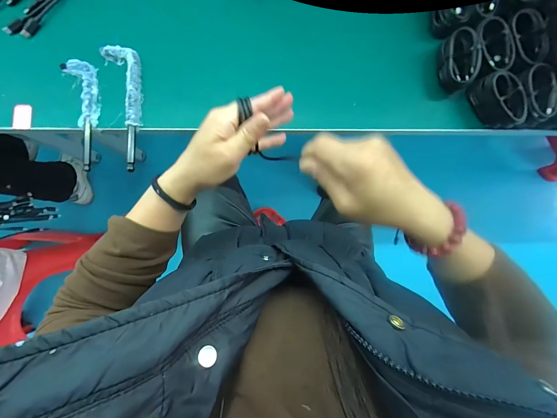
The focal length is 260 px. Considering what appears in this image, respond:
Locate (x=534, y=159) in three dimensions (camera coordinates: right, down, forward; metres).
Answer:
(0.973, -0.188, 1.002)

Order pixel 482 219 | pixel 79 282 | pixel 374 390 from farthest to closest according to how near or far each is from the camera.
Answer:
pixel 482 219, pixel 79 282, pixel 374 390

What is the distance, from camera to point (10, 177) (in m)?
0.837

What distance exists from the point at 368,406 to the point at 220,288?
0.114 metres

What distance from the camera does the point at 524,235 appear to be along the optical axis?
1.129 metres

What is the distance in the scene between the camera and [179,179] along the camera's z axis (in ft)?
0.873

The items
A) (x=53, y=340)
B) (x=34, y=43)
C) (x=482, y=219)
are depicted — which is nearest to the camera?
(x=53, y=340)

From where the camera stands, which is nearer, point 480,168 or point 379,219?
point 379,219

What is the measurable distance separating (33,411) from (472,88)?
514 mm

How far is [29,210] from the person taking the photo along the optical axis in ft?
2.066

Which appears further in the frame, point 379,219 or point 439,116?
point 439,116

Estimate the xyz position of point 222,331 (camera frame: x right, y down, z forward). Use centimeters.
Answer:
(-3.4, 7.4, 16.0)

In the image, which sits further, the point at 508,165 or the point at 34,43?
the point at 508,165

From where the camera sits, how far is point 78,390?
10.4cm

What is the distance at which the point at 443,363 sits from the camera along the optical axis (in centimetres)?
15.3

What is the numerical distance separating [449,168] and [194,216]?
4.227 feet

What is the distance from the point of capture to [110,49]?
0.365 m

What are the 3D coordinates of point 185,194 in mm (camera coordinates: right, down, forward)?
(-98, -15, 276)

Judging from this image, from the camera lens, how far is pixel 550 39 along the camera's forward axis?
33.7cm

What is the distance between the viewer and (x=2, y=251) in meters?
0.609

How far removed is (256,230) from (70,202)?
35.42 inches

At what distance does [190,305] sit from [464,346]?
168 millimetres
